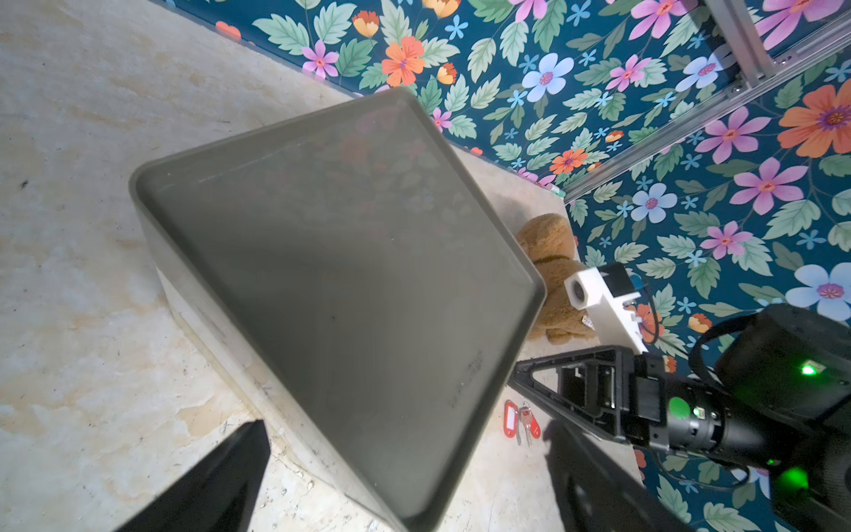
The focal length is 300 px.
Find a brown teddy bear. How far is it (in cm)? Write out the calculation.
Location: (545, 237)
Edge pixels: (544, 214), (562, 343)
Span in the image = sqrt((562 - 544)**2 + (343 - 214)**2) = 130 px
True span ~ 23.3 cm
Depth = focal length * true span / span in the image = 300 * 23.3 / 130 = 53.8 cm
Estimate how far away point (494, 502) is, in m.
0.407
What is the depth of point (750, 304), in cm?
55.7
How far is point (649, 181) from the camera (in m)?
0.714
